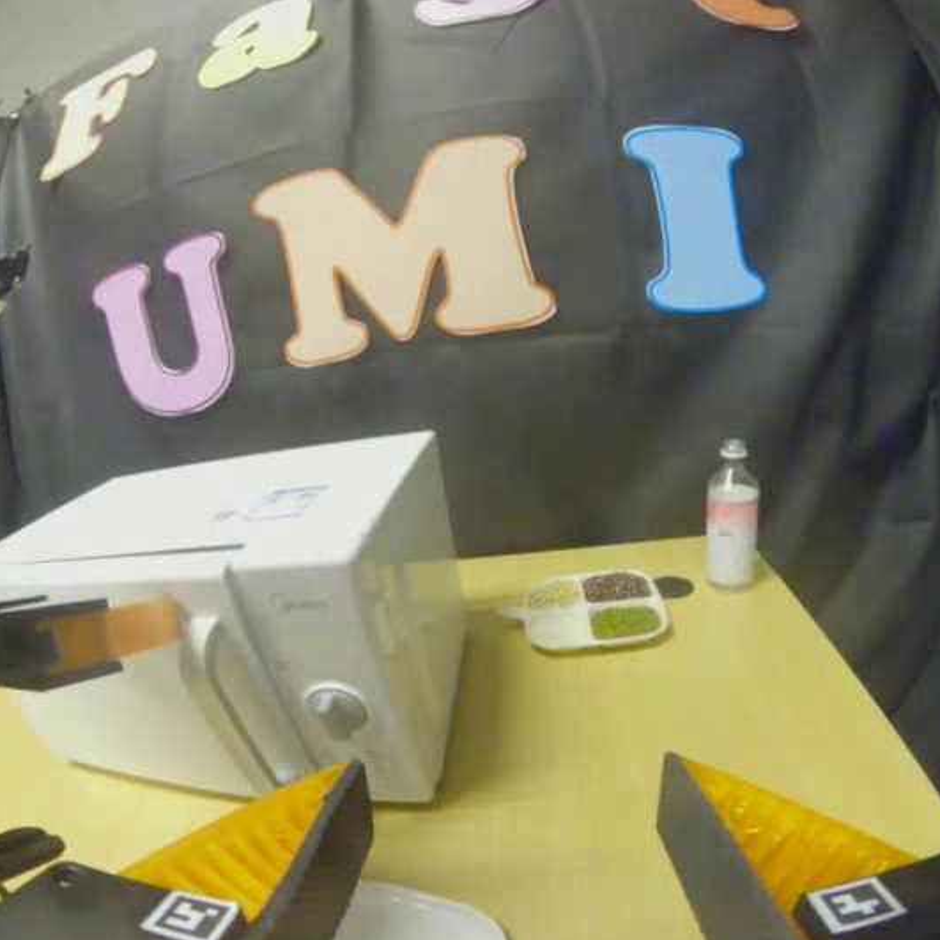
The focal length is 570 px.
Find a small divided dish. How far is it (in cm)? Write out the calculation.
Position in the image: (585, 613)
Edges: (522, 619), (662, 602)
Size in pixels = √((662 − 522)² + (619 − 602)²) = 141 px
Real size ≈ 15.8 cm
Depth = focal length × real size / size in pixels = 570 × 15.8 / 141 = 63.9 cm
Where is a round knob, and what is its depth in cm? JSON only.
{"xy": [333, 705], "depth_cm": 32.5}
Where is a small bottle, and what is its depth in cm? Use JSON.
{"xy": [735, 493], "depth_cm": 57.0}
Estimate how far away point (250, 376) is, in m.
0.700
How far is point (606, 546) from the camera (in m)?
0.774
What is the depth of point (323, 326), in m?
0.659
